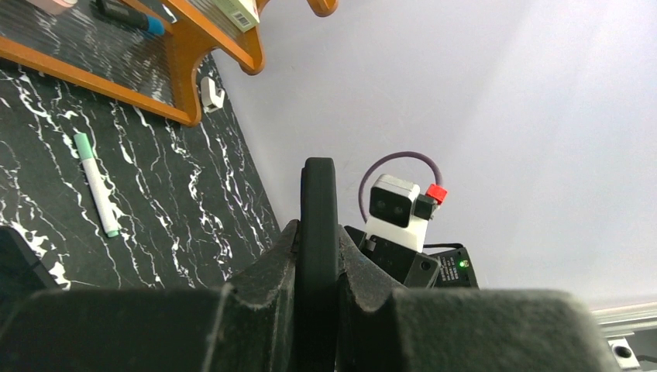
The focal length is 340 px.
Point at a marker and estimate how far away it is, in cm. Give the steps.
Position in the image: (99, 191)
Edges: (80, 133), (114, 235)
Apparent span = √((114 − 80)² + (235 − 133)²) = 108 px
Real span ≈ 12.2 cm
Depth = focal length × real span / apparent span = 340 × 12.2 / 108 = 38.4 cm
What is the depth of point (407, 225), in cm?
31.8
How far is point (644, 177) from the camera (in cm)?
63.7
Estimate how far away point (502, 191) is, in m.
0.708
